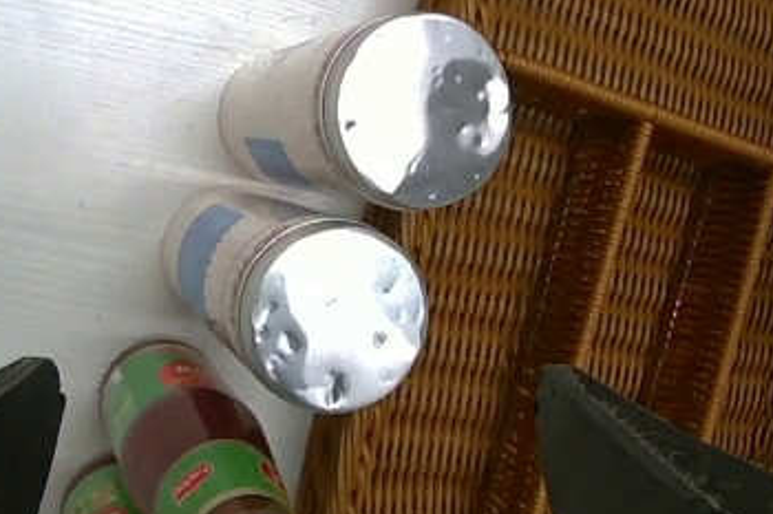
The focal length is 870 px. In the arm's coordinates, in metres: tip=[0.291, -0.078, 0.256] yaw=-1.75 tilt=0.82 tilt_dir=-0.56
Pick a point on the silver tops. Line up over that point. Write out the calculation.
Silver tops: at (330, 312)
Where the gripper would land: (106, 254)
Gap right in the picture: about 0.045 m
Gap up in the picture: about -0.005 m
Picture right, in the arm's axes = (cos(yaw), sin(yaw)) = (cos(-1.75), sin(-1.75)) = (-0.178, -0.984)
Picture up, in the arm's axes = (-sin(yaw), cos(yaw)) = (0.984, -0.178)
Move = gap right * picture right + gap up * picture up = 0.045 * (-0.178, -0.984) + (-0.005) * (0.984, -0.178) = (-0.013, -0.043) m
New position = tip + move = (0.291, -0.078) + (-0.013, -0.043) = (0.278, -0.121) m
Length of the move = sqrt((-0.013)^2 + (-0.043)^2) = 0.045 m
Lined up already (within 0.02 m)? 0.045 >= 0.02, so no
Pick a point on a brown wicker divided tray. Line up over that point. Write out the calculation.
Brown wicker divided tray: at (694, 14)
Where the gripper would land: (106, 254)
Gap right in the picture: about 0.300 m
Gap up in the picture: about 0.117 m
Picture right, in the arm's axes = (cos(yaw), sin(yaw)) = (cos(-1.75), sin(-1.75)) = (-0.178, -0.984)
Picture up, in the arm's axes = (-sin(yaw), cos(yaw)) = (0.984, -0.178)
Move = gap right * picture right + gap up * picture up = 0.300 * (-0.178, -0.984) + 0.117 * (0.984, -0.178) = (0.062, -0.316) m
New position = tip + move = (0.291, -0.078) + (0.062, -0.316) = (0.353, -0.394) m
Length of the move = sqrt(0.062^2 + (-0.316)^2) = 0.322 m
Lined up already (within 0.02 m)? 0.322 >= 0.02, so no
